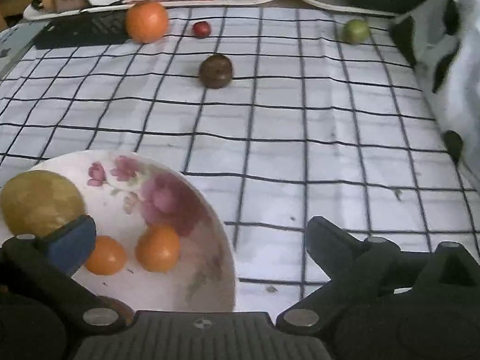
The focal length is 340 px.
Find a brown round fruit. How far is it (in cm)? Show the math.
Location: (215, 71)
Endpoints: (199, 71), (233, 71)
Span in the image = 233 − 199 = 34 px
Actual span ≈ 3.2 cm
Distance from the camera = focal length × actual span ÷ span in the image = 340 × 3.2 ÷ 34 = 32.0 cm
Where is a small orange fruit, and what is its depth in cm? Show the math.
Location: (159, 246)
Endpoints: (157, 223), (157, 272)
Span in the image = 272 − 223 = 49 px
Actual span ≈ 3.0 cm
Distance from the camera = focal length × actual span ÷ span in the image = 340 × 3.0 ÷ 49 = 20.8 cm
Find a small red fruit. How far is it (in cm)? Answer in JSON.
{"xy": [202, 30], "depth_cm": 38.0}
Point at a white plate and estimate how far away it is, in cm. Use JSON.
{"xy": [126, 189], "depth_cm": 24.1}
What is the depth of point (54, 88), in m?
0.359
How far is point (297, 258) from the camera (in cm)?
20.4
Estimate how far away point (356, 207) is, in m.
0.222
